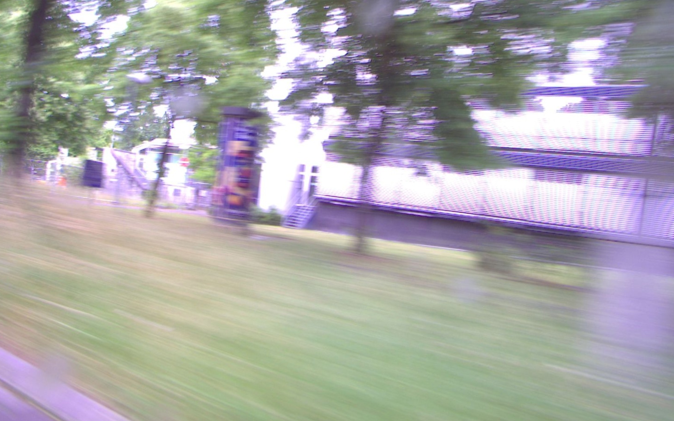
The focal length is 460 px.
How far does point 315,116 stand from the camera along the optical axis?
11.9 meters

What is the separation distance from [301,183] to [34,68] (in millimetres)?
29410

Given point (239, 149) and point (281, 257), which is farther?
point (239, 149)

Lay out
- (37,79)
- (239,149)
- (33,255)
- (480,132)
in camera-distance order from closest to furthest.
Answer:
1. (33,255)
2. (37,79)
3. (480,132)
4. (239,149)

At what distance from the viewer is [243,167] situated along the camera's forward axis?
1526 cm

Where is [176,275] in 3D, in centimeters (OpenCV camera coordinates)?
(-177, 68, 492)

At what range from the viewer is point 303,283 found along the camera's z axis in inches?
200

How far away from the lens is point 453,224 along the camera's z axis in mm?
26644

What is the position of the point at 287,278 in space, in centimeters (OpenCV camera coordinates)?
(-54, 71, 490)

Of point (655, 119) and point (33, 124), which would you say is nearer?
point (655, 119)

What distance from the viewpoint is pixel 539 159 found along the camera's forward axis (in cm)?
2455

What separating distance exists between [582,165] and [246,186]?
1765cm

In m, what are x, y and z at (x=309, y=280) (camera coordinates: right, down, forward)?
(-0.33, 0.82, 5.55)

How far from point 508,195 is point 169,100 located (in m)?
17.8

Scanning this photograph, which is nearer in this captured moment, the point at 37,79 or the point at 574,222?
the point at 37,79

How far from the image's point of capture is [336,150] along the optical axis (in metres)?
15.9

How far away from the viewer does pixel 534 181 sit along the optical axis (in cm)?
2477

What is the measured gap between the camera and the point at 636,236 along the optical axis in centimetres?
360

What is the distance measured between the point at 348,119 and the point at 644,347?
11.6m

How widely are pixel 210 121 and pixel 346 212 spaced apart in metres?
12.4

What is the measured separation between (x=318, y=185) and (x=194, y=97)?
11.7 meters

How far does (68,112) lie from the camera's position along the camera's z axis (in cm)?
2848

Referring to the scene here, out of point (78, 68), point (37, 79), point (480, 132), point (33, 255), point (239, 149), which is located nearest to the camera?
point (33, 255)
